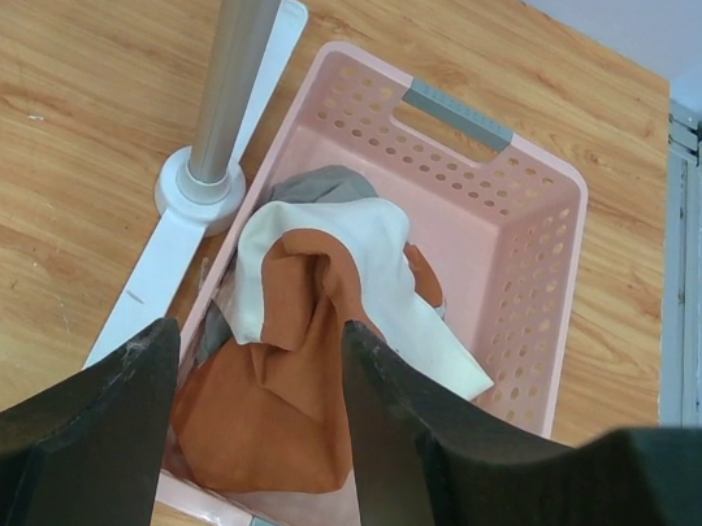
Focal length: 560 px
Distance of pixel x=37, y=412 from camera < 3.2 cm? No
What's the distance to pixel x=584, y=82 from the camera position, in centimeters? 58.3 cm
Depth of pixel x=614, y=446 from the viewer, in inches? 1.4 in
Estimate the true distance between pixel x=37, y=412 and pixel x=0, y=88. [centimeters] 35.7 cm
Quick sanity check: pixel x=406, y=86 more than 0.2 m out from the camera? Yes
